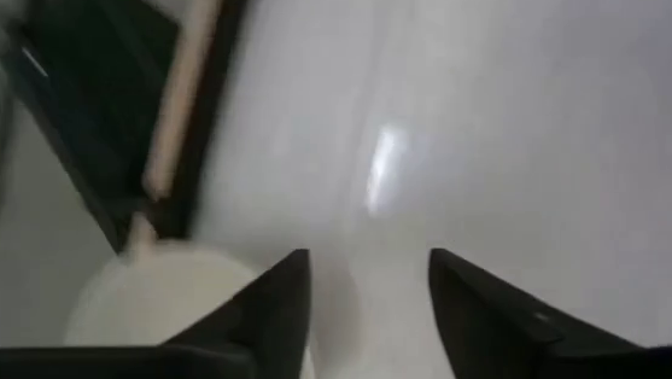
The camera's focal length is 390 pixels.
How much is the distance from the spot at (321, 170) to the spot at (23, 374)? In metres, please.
0.240 m
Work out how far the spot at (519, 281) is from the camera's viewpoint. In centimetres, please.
21.4 cm
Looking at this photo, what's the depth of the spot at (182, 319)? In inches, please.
10.0 in
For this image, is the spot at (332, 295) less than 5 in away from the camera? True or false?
false
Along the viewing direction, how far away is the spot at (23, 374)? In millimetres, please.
35 mm
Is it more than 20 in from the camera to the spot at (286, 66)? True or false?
false
